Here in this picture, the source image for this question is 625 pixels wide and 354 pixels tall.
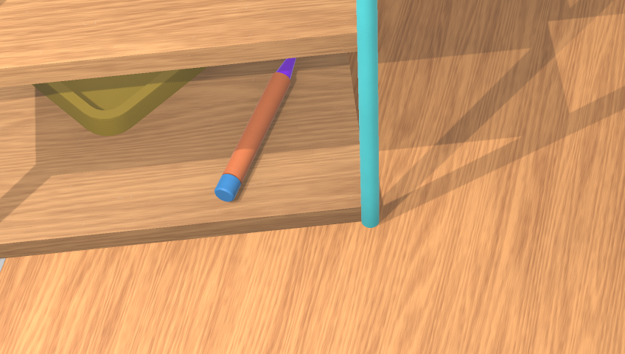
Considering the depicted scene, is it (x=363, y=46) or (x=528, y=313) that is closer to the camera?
(x=363, y=46)

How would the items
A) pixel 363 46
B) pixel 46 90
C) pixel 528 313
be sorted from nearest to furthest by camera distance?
pixel 363 46 < pixel 528 313 < pixel 46 90

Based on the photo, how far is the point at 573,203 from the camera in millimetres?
1154

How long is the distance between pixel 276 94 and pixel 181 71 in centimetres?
6.7

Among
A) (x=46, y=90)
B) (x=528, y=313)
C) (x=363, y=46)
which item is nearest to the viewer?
(x=363, y=46)

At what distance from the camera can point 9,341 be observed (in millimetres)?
1108

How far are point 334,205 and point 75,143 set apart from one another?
180mm

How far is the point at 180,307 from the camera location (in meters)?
1.118

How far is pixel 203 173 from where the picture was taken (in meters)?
1.157

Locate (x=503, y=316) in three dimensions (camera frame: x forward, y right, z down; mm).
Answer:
(1106, 119, 87)

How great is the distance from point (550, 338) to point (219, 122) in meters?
0.264

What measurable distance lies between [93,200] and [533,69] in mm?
315

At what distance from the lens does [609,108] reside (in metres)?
1.198

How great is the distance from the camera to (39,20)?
101.2 centimetres

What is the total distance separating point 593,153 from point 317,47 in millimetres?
258

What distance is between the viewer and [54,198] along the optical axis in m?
1.150

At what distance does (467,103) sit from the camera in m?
1.204

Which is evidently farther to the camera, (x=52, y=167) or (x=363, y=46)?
(x=52, y=167)

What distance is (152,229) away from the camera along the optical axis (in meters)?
1.135

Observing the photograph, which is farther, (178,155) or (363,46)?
(178,155)

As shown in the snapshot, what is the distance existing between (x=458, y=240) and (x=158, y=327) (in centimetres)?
19.9

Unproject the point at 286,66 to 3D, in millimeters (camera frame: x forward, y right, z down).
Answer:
(1192, -18, -74)

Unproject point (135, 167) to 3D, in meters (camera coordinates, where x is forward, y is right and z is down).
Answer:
(1.162, -0.116, -0.006)
